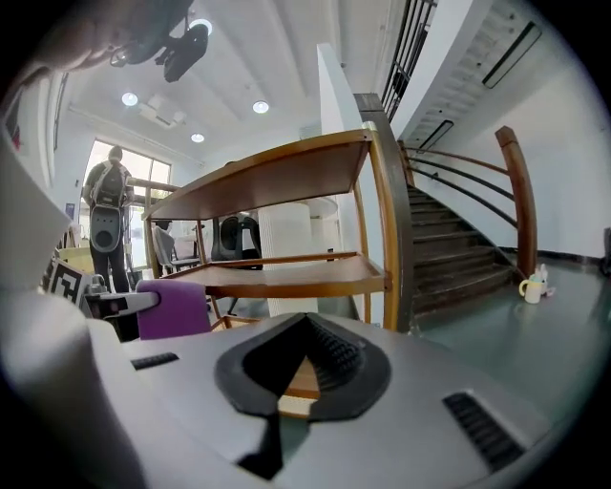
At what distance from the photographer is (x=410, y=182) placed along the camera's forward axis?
2.34m

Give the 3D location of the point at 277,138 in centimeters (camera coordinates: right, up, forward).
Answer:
(-106.8, 383.3, 456.9)

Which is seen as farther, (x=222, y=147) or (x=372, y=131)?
(x=222, y=147)

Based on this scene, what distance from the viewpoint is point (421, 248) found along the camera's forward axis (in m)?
1.04

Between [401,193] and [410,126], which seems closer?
[401,193]

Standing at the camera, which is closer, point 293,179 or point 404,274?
point 293,179

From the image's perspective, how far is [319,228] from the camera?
4.655 ft

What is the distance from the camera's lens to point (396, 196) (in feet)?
1.75

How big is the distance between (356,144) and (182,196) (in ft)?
1.13

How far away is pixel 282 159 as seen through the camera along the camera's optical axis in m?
0.19

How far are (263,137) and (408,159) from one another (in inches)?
191.81

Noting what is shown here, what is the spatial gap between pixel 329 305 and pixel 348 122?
1164mm

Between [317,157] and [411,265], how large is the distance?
593mm

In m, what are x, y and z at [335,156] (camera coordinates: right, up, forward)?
(0.046, 0.136, 0.203)

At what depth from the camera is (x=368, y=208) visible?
56.8cm

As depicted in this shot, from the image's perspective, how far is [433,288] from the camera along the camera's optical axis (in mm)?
676

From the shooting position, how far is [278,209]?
0.66 meters

